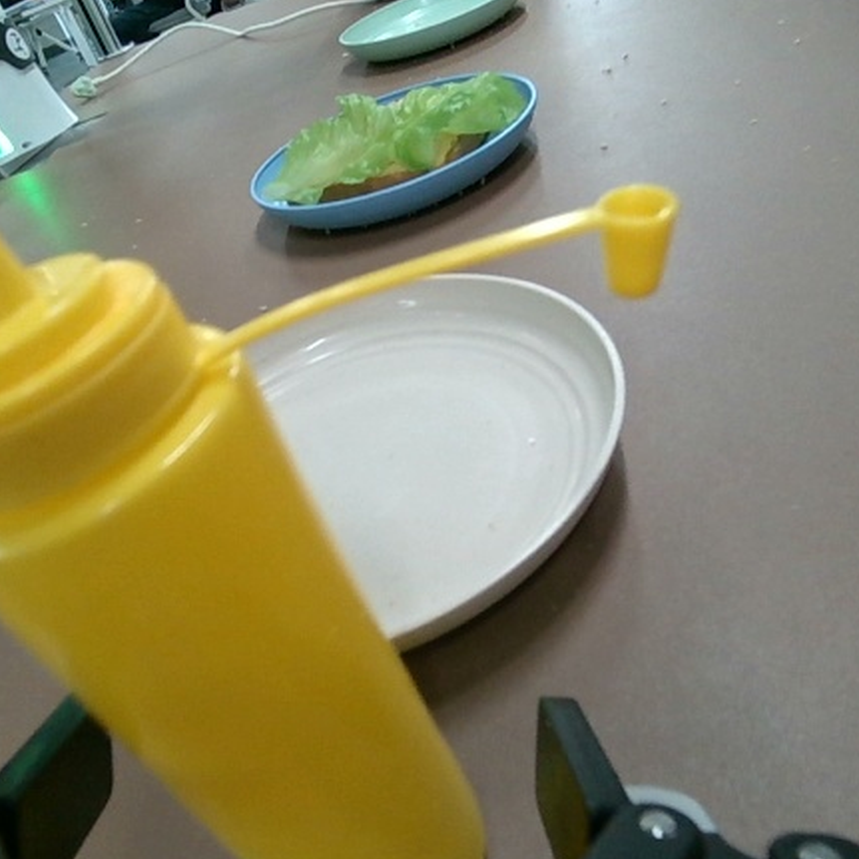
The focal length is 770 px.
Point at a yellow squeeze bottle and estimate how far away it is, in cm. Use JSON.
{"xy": [118, 503], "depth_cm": 8.5}
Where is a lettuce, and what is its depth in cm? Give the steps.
Pixel: (373, 138)
Edges: (283, 163), (520, 93)
Size in pixels = √((520 − 283)² + (163 − 93)²) = 247 px
Real size ≈ 15.5 cm
Depth = focal length × real size / size in pixels = 770 × 15.5 / 247 = 48.3 cm
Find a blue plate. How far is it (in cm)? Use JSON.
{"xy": [397, 202], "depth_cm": 44.0}
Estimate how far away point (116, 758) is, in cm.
22.8
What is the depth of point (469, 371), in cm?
30.8
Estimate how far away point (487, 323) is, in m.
0.318
